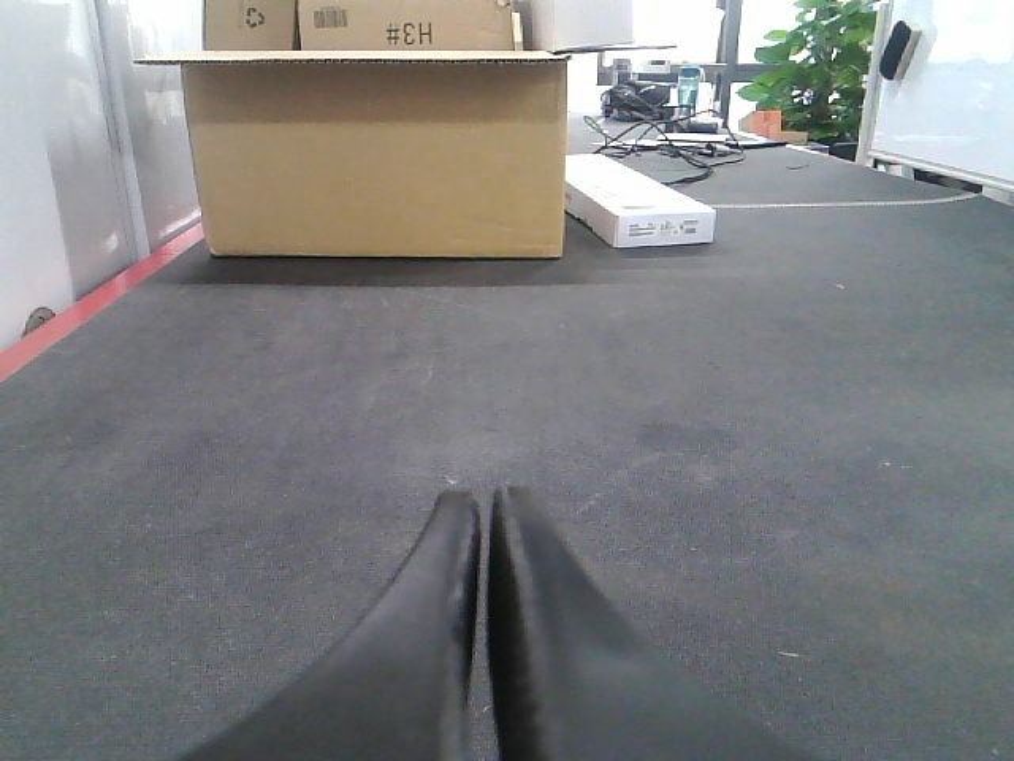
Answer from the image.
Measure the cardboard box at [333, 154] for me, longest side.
444 millimetres
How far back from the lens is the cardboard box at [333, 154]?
951 millimetres
